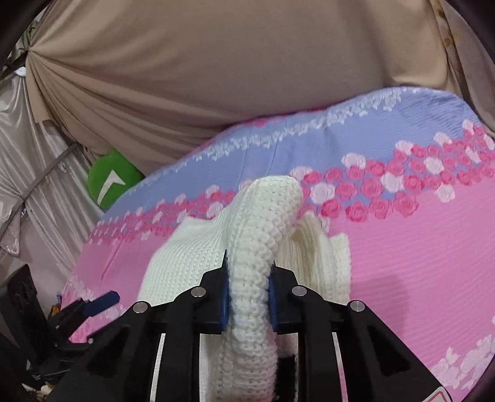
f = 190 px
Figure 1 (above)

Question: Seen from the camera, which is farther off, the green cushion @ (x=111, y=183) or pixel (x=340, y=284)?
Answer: the green cushion @ (x=111, y=183)

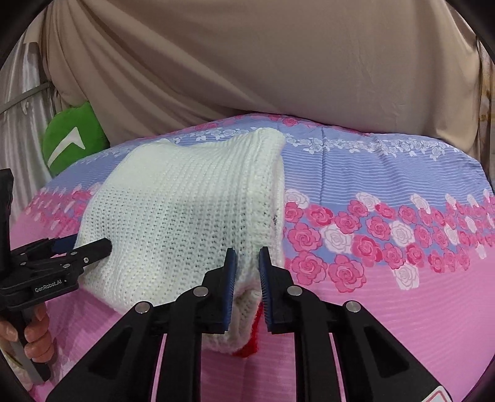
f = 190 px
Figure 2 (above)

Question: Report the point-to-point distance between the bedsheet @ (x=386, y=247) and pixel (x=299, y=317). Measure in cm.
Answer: approximately 16.2 centimeters

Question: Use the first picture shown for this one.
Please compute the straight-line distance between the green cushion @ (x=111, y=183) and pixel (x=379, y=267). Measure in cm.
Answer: approximately 103.2 centimeters

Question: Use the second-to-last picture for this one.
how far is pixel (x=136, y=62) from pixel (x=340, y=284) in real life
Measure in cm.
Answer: approximately 64.2 centimeters

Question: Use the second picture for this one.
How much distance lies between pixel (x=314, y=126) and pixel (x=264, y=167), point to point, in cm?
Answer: approximately 29.9 centimeters

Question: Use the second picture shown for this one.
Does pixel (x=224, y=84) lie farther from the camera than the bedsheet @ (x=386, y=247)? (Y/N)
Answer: Y

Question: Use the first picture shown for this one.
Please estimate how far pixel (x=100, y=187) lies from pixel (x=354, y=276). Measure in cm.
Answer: approximately 108.7 centimeters

